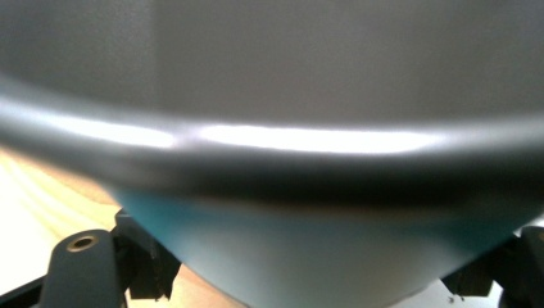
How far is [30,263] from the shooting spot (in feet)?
0.602

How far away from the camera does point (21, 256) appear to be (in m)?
0.187

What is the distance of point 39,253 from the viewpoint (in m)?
0.188

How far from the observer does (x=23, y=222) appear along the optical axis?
0.203m
